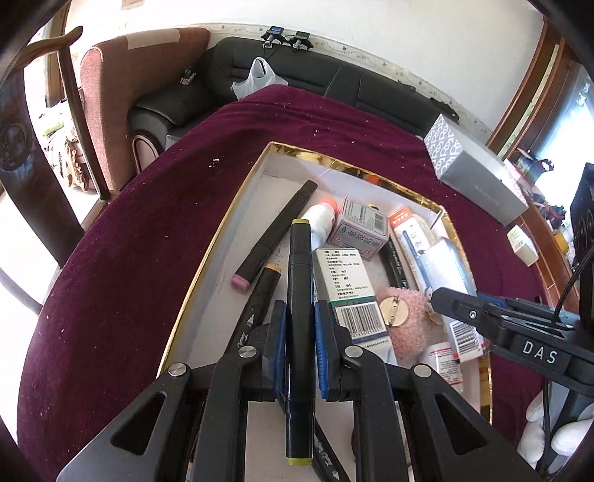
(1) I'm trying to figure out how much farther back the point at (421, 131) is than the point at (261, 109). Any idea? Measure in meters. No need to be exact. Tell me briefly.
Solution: Roughly 0.86 meters farther from the camera.
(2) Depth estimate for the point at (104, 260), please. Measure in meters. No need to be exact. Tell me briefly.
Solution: Roughly 0.13 meters.
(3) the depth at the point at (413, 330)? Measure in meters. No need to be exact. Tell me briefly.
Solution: About 0.14 meters.
